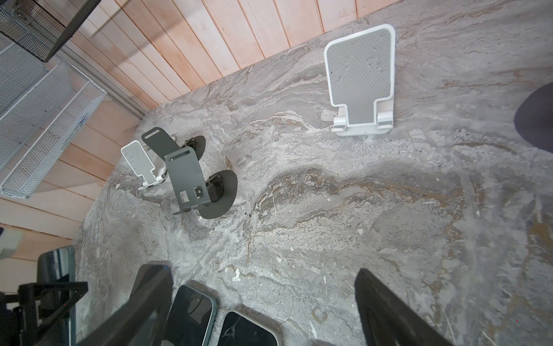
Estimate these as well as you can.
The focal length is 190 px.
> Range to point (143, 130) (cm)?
I'd estimate 66.4 cm.
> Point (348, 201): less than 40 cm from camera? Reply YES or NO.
YES
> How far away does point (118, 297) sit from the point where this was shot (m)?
Its depth is about 0.333 m.
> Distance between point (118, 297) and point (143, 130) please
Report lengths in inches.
Estimated: 19.6 in.
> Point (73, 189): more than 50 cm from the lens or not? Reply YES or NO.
YES
